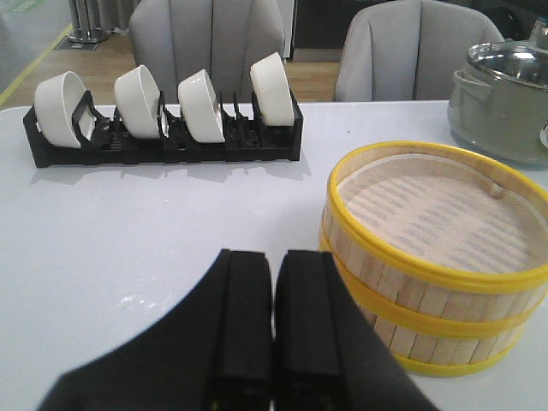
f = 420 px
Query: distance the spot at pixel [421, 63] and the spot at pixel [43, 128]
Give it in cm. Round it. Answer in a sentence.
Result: The straight-line distance between the spot at pixel [421, 63] and the spot at pixel [43, 128] is 88 cm.
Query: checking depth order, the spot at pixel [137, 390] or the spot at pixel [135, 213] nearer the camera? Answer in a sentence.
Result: Of the two, the spot at pixel [137, 390] and the spot at pixel [135, 213], the one nearest the camera is the spot at pixel [137, 390].
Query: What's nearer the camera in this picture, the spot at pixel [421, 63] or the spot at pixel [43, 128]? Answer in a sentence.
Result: In the depth comparison of the spot at pixel [421, 63] and the spot at pixel [43, 128], the closer one is the spot at pixel [43, 128].
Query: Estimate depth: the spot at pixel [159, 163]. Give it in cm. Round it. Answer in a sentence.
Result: The camera sees the spot at pixel [159, 163] at a depth of 67 cm.
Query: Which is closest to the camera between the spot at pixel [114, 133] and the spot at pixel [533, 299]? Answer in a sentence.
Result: Between the spot at pixel [114, 133] and the spot at pixel [533, 299], the one that comes first in depth is the spot at pixel [533, 299].
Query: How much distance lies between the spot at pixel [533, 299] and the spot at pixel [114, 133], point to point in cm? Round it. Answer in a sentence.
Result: The direct distance between the spot at pixel [533, 299] and the spot at pixel [114, 133] works out to 61 cm.
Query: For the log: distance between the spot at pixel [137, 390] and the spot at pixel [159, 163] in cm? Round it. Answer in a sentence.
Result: Between the spot at pixel [137, 390] and the spot at pixel [159, 163], the distance is 63 cm.
